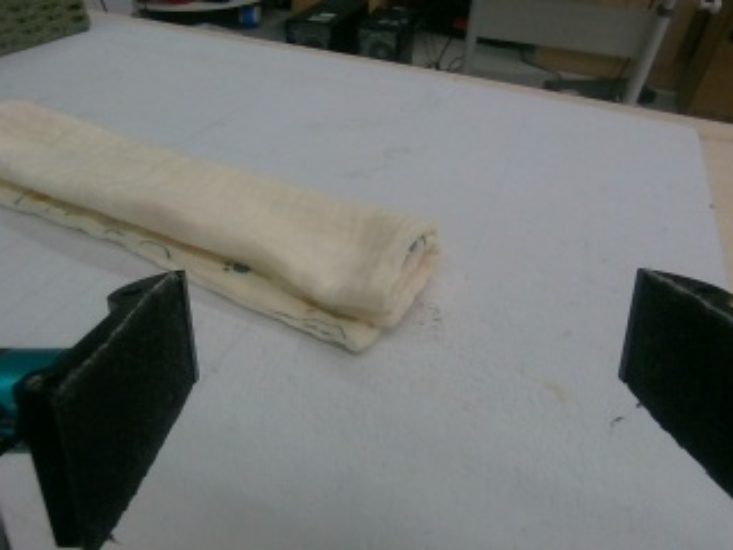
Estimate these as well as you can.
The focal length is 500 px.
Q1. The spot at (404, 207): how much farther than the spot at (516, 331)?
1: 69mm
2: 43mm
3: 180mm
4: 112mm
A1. 1

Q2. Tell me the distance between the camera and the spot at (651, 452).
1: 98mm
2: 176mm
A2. 2

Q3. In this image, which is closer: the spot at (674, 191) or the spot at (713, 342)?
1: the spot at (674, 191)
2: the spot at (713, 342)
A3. 2

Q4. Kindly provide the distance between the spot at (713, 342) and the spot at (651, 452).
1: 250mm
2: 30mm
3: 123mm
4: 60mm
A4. 3

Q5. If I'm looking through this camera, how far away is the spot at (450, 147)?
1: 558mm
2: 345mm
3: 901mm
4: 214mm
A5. 2

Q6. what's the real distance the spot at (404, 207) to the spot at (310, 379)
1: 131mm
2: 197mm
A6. 1

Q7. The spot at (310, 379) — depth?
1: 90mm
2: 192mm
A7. 2

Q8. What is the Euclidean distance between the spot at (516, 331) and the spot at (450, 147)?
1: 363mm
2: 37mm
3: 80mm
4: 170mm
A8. 4

